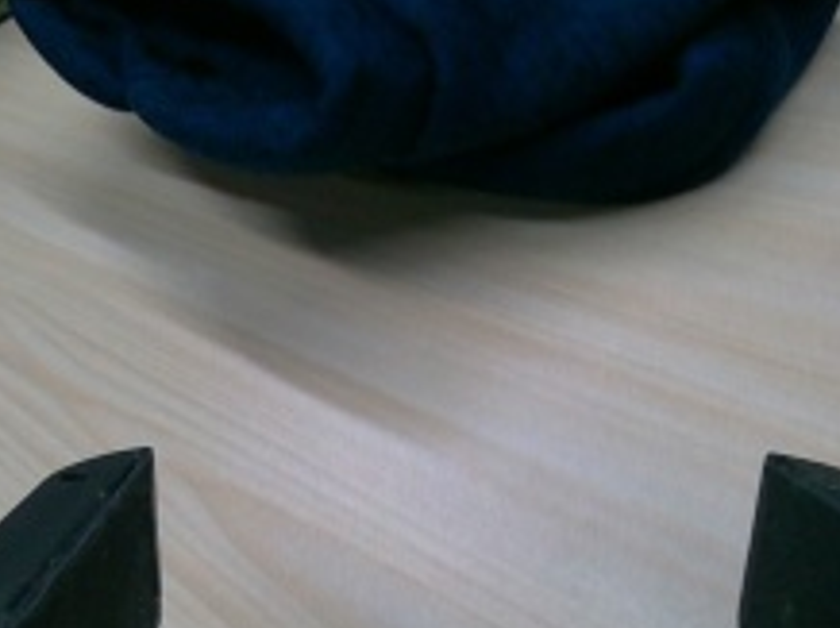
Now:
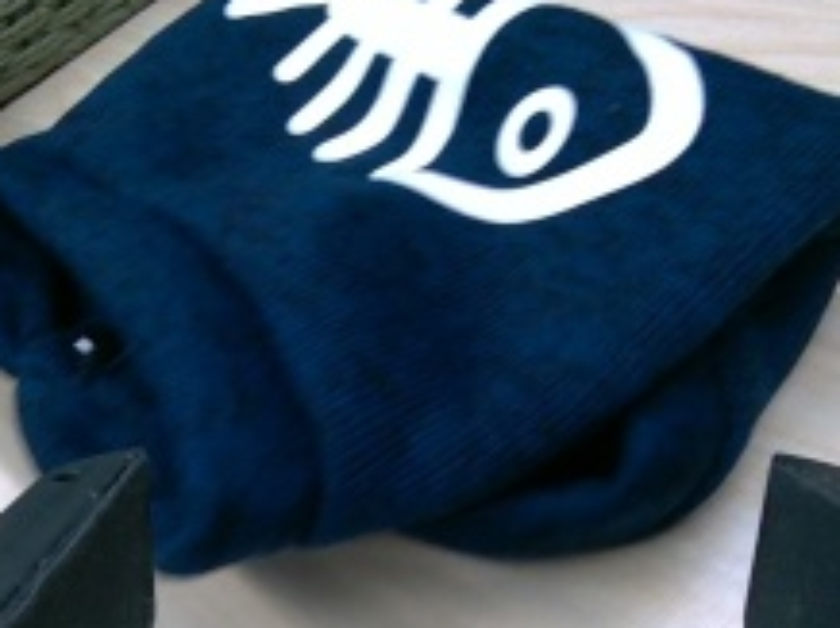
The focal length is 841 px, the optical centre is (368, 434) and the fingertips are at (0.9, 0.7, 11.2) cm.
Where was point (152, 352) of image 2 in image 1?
out of view
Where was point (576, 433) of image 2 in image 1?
[641, 53]
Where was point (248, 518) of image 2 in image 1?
[378, 90]
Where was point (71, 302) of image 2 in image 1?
[165, 45]
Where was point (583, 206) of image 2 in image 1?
out of view
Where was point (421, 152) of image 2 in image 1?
out of view
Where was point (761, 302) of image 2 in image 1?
out of view
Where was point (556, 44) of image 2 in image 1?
out of view
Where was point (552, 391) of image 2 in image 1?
[621, 15]
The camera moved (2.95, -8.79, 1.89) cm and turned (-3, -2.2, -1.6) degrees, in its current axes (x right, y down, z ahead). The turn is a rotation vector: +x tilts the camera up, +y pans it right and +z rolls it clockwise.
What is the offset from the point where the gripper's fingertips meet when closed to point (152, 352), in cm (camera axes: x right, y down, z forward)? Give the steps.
Match in image 1: out of view, so can't triangulate
Estimated depth ≈ 15.4 cm
Right of the camera = (x - centre x) · depth / focal length = (152 - 368) · 15.4 / 841 = -4.0 cm
Down from the camera = (y - centre y) · depth / focal length = (352 - 434) · 15.4 / 841 = -1.5 cm
Offset = (right, down, depth) - fingertips = (-4.0, -1.5, 15.4) - (0.9, 0.7, 11.2) = (-4.9, -2.2, 4.2) cm
Between the fingers? no
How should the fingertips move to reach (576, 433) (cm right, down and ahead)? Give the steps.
Match in image 1: (641, 53)
Lens distortion: small
Without the rotation = (641, 53) rotated by (3, 2.2, 1.6) degrees = (696, 1)
Parallax in y = 1 - 433 = -432 px
Pixels from centre = 1 - 434 = -433 px
Depth = (focal length · move down - pixels from centre · move ahead) / parallax = (841 · (-8.79) - (-433) · 1.89) / (-432) = (-7392.39 - (-818.37)) / (-432) = -6574.02 / (-432) = 15.2 cm
Right of the camera = (x - centre x) · depth / focal length = (576 - 368) · 15.2 / 841 = 3.8 cm
Down from the camera = (y - centre y) · depth / focal length = (433 - 434) · 15.2 / 841 = 0.0 cm
Offset = (right, down, depth) - fingertips = (3.8, 0.0, 15.2) - (0.9, 0.7, 11.2) = (2.9, -0.7, 4.0) cm
Between the fingers? no
